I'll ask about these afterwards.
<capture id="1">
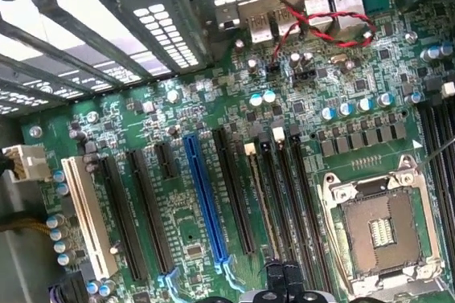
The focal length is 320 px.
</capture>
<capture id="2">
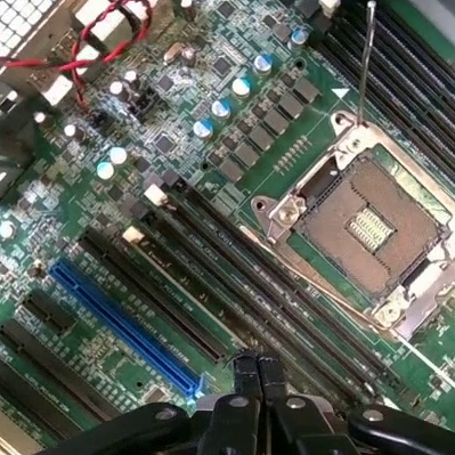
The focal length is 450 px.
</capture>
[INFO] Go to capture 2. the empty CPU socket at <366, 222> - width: 6.0 cm
